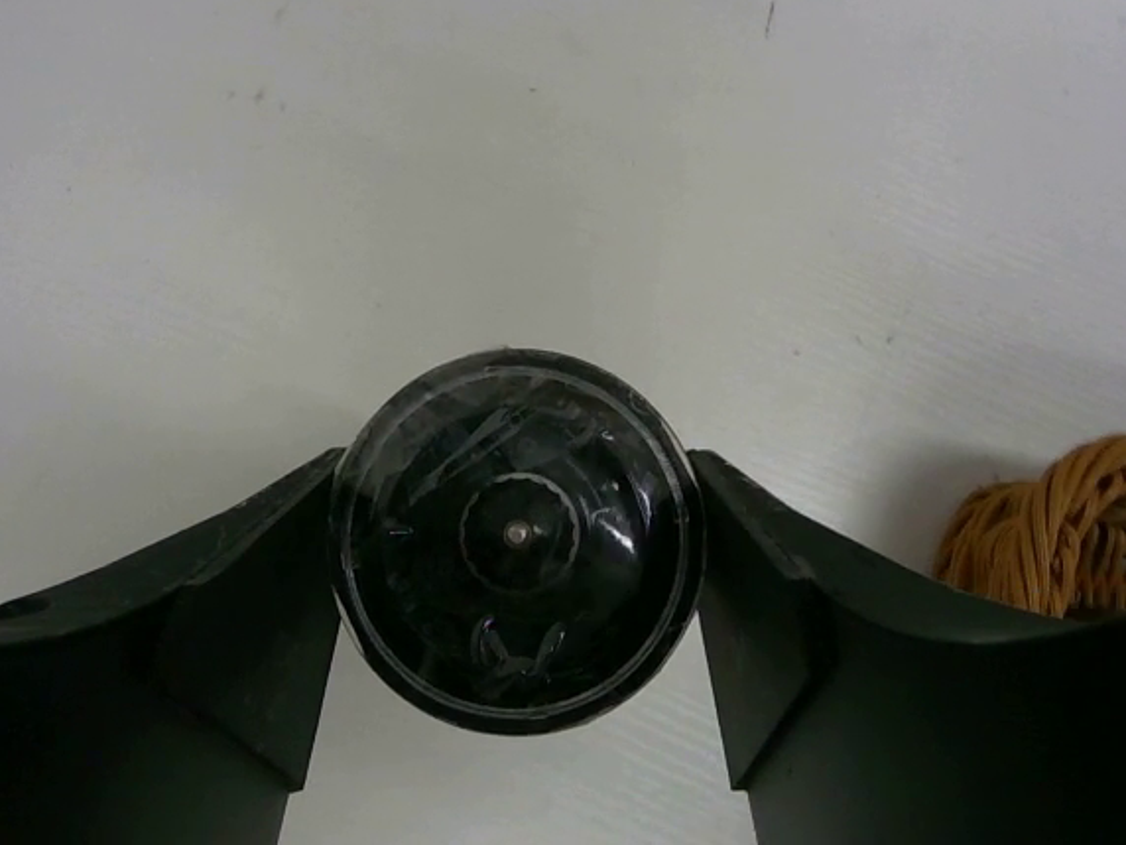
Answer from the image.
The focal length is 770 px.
The distance from the camera to the dark round cap comes out to 0.12 meters.
The physical width of the dark round cap comes out to 0.06 meters.
